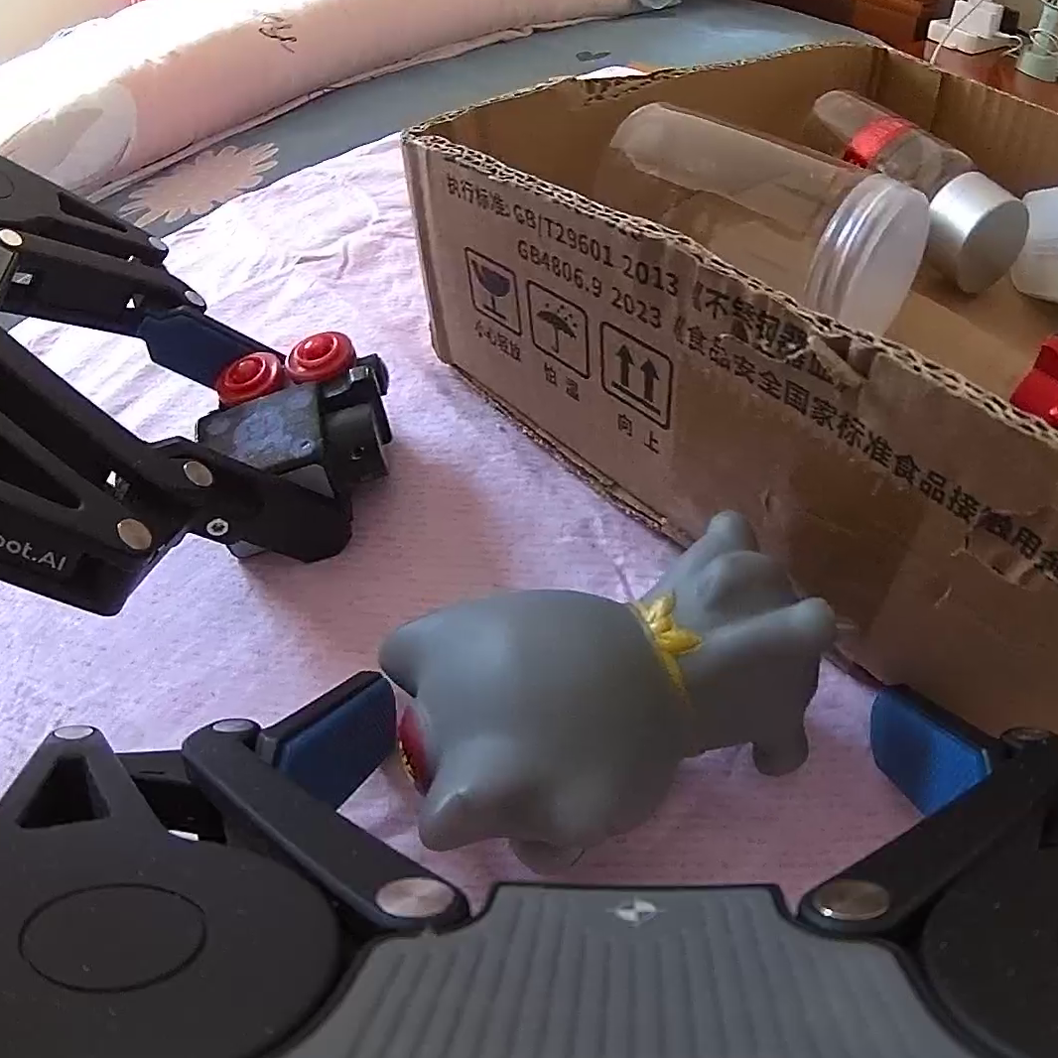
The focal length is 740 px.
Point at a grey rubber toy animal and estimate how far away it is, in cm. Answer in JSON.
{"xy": [552, 717], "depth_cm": 10.7}
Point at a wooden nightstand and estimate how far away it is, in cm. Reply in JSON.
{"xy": [993, 66], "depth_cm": 74.8}
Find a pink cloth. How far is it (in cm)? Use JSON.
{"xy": [144, 672], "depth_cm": 14.9}
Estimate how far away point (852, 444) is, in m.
0.118
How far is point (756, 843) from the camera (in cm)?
13.3
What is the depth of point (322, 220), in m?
0.284
